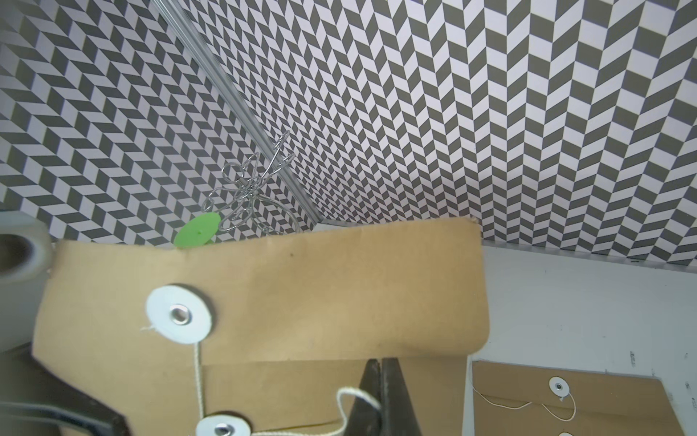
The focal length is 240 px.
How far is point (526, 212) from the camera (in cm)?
46.2
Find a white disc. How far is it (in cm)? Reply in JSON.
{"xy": [177, 311], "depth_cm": 9.2}
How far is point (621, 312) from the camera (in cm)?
38.7
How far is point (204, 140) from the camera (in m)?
0.61
